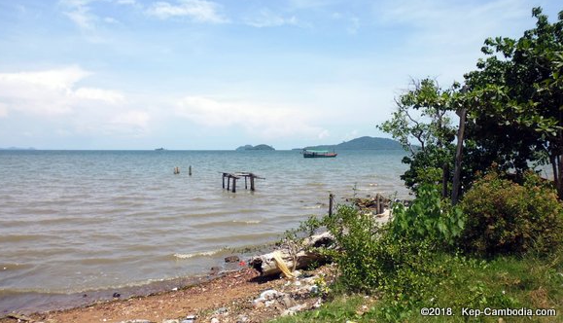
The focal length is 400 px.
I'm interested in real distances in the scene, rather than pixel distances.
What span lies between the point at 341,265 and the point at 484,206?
2.59 m

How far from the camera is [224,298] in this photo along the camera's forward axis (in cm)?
901

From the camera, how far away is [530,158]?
424 inches

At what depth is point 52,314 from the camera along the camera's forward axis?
29.8ft

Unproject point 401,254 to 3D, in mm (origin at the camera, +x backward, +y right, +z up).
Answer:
(-6125, 1817, -1412)

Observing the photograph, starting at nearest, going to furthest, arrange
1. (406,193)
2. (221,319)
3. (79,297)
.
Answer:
(221,319) < (79,297) < (406,193)

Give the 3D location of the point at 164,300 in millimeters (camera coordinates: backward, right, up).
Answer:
(-9622, -2794, -3318)

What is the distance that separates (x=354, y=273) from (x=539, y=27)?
26.4ft

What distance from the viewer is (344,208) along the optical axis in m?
7.47

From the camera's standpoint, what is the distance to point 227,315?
668 centimetres

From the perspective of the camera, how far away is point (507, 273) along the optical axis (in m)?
5.84

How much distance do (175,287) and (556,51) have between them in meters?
10.4

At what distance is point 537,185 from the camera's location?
331 inches

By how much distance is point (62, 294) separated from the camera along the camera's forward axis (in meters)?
10.5

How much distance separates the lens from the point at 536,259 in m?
6.16

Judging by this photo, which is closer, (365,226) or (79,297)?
(365,226)

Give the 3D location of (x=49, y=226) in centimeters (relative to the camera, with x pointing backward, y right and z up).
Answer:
(-1764, -1020, -284)

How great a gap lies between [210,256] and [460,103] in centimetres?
918

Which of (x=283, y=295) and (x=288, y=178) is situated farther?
(x=288, y=178)

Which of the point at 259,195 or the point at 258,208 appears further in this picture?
the point at 259,195

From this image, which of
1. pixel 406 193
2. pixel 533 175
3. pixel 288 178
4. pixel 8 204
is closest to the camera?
pixel 533 175

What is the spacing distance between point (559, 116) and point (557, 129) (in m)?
0.46

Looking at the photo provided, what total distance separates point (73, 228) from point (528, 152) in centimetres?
1708
